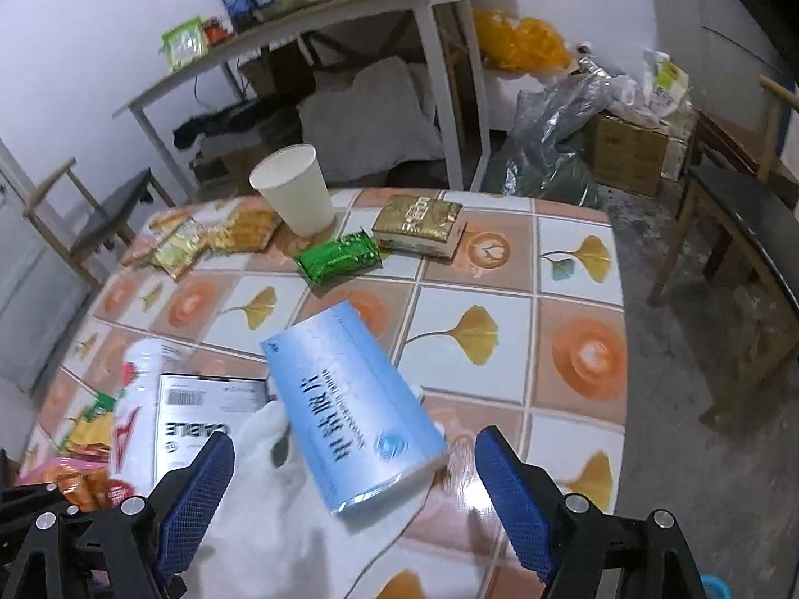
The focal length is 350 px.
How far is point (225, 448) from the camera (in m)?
0.11
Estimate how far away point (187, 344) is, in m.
0.33
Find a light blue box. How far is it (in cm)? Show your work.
Pixel: (355, 416)
Opposite edges: (294, 437), (402, 378)
Span in the image = sqrt((402 - 294)^2 + (437 - 378)^2) = 123 px
True span ≈ 7.1 cm
Depth = focal length * true span / span in the image = 350 * 7.1 / 123 = 20.2 cm
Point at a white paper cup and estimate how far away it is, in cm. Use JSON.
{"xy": [294, 193], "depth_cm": 30.9}
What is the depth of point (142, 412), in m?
0.22
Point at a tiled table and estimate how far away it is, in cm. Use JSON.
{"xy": [570, 287], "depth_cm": 24.0}
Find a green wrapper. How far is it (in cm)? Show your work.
Pixel: (339, 257)
Opposite edges: (300, 274), (377, 246)
Span in the image = sqrt((377 - 300)^2 + (274 - 246)^2) = 82 px
True span ≈ 7.5 cm
Depth = focal length * true span / span in the image = 350 * 7.5 / 82 = 32.0 cm
